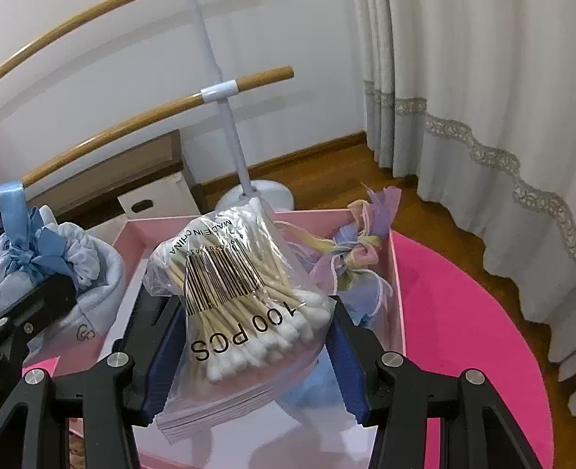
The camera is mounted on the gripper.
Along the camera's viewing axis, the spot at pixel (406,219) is 112.7 cm out.
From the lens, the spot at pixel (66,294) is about 12.1 cm away.
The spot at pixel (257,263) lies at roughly 11.4 cm from the camera.
